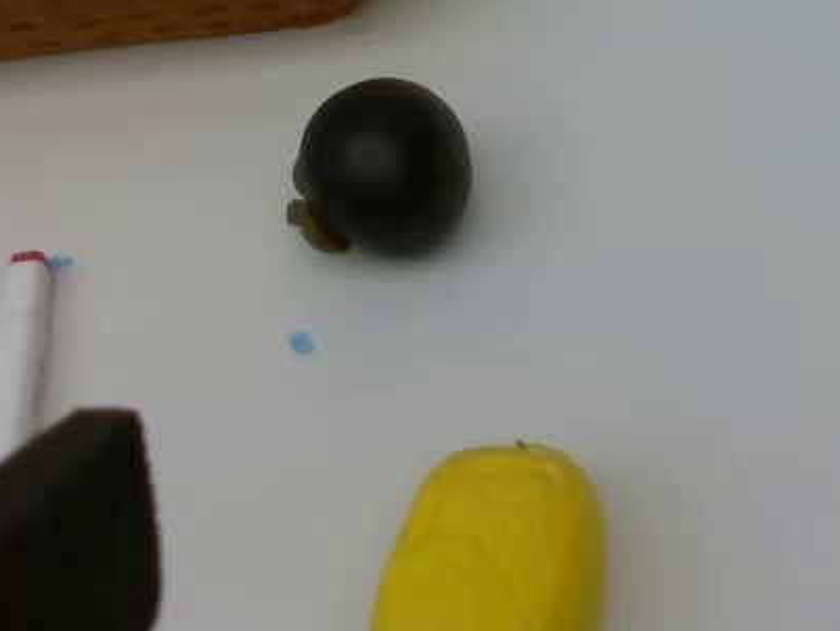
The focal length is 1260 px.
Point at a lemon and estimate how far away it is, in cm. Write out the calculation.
Location: (495, 541)
Opposite edges: (396, 539), (604, 539)
Apparent size = 604 − 396 = 208 px
Physical size ≈ 5.6 cm
Depth = focal length × physical size ÷ apparent size = 1260 × 5.6 ÷ 208 = 33.9 cm
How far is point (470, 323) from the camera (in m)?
0.445
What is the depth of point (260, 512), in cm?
40.0
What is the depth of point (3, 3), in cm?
48.4
